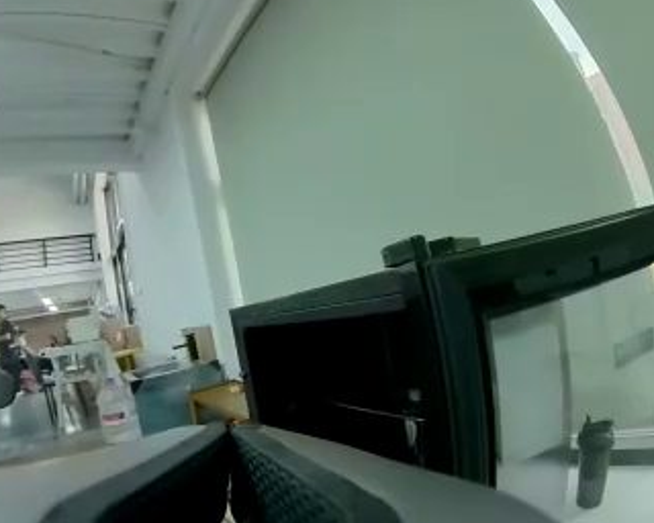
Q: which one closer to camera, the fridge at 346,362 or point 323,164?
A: The fridge at 346,362.
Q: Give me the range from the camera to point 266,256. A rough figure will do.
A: Around 159 centimetres.
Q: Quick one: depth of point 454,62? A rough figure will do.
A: Around 85 centimetres.
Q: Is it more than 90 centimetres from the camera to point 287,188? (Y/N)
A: Y.
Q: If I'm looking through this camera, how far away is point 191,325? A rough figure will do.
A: Around 193 centimetres.
